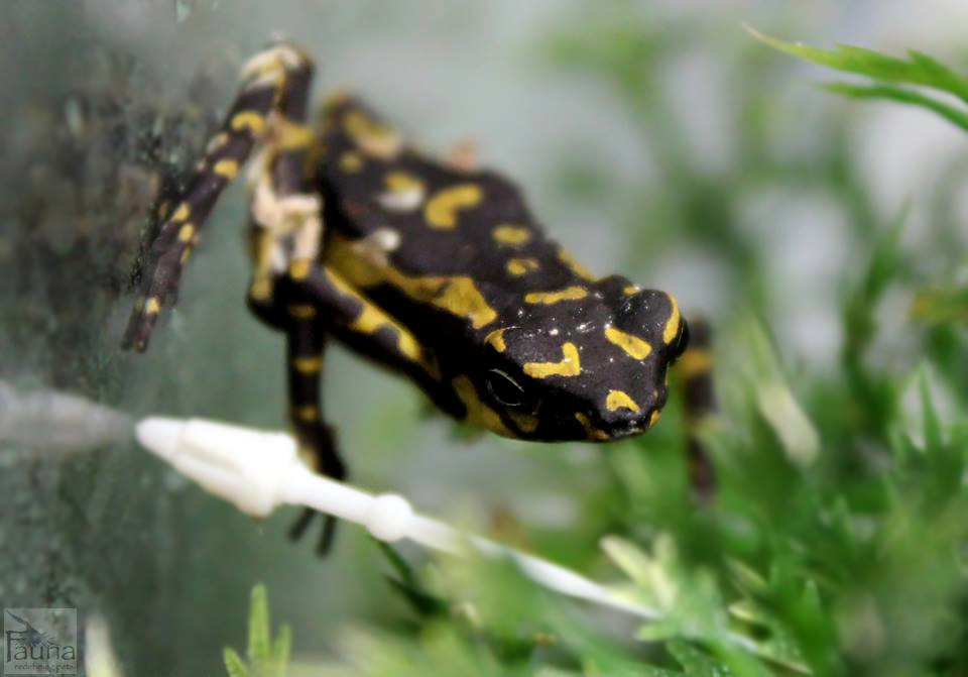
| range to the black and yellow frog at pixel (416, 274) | 8.4 cm |
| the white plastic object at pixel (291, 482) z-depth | 7.0 cm |
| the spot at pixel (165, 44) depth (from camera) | 7.3 cm |
